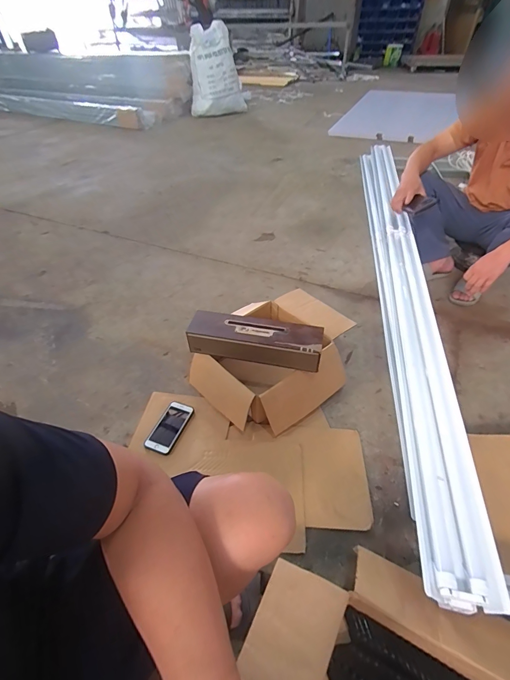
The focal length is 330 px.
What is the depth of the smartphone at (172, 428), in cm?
95.7
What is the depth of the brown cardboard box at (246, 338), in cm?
94.4
